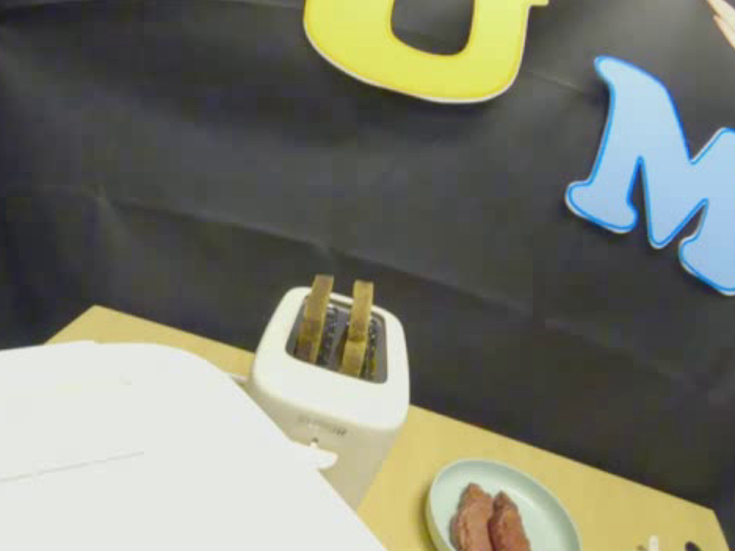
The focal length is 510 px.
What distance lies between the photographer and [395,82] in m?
0.68

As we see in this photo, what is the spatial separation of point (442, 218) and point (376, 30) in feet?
1.06

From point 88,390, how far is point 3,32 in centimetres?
83.6

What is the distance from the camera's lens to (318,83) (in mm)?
686

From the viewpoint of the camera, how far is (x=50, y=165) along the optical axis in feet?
2.31

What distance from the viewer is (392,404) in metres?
0.40

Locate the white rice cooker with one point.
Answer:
[57,526]

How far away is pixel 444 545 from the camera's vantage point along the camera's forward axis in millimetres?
446

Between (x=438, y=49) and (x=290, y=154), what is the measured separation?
29.5cm

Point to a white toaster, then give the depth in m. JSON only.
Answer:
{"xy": [331, 378], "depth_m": 0.406}

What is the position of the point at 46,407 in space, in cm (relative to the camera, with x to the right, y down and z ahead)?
(-16.5, 7.4, 21.1)

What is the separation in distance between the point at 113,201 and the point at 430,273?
505 mm

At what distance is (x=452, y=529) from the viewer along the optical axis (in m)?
0.48

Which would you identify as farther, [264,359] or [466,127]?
[466,127]

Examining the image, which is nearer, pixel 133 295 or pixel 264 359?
pixel 264 359

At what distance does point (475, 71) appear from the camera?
0.67 metres

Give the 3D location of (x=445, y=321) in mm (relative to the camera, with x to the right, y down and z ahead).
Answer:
(122, 75, 769)

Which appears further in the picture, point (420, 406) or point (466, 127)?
point (420, 406)

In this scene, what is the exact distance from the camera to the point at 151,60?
66.8 cm
